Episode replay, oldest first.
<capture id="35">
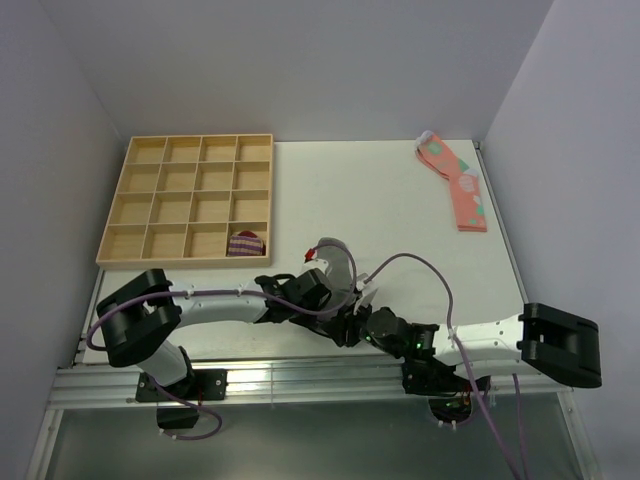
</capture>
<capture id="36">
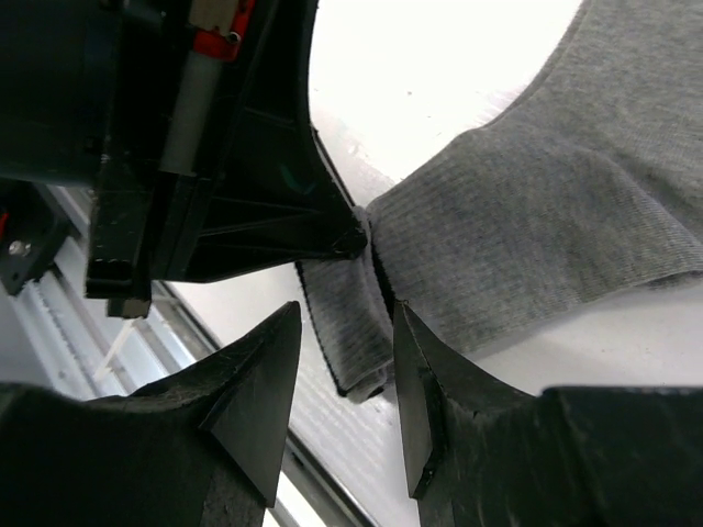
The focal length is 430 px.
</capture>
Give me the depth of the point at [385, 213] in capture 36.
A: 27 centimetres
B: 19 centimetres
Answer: B
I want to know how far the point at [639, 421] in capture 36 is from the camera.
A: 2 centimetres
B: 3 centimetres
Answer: B
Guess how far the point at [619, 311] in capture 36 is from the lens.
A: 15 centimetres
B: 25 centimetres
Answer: A
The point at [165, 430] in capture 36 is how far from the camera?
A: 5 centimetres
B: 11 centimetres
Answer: A
